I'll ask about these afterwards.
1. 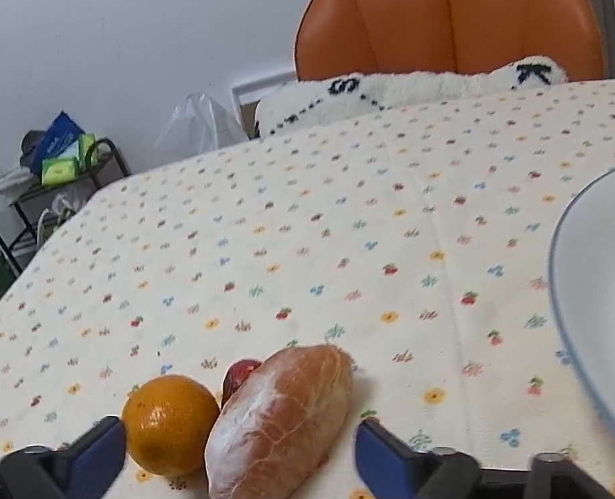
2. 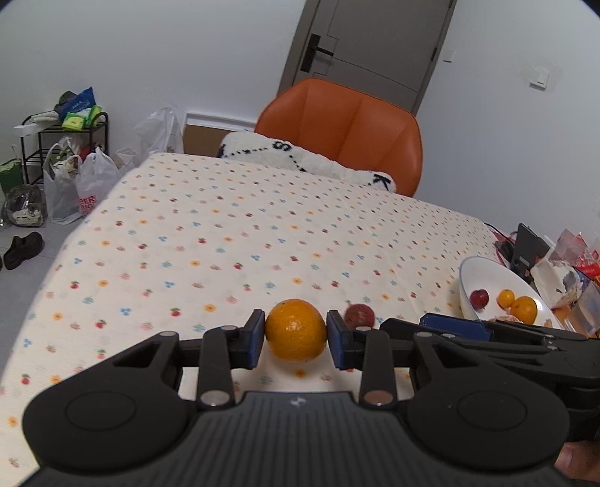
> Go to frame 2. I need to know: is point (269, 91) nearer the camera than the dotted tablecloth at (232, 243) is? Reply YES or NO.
NO.
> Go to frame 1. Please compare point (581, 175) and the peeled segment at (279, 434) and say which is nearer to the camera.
Closer: the peeled segment at (279, 434)
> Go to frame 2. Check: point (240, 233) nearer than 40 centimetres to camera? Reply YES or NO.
YES.
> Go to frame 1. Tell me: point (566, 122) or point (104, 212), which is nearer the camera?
Point (566, 122) sits closer.
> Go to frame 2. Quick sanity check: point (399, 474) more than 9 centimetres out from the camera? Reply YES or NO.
NO.
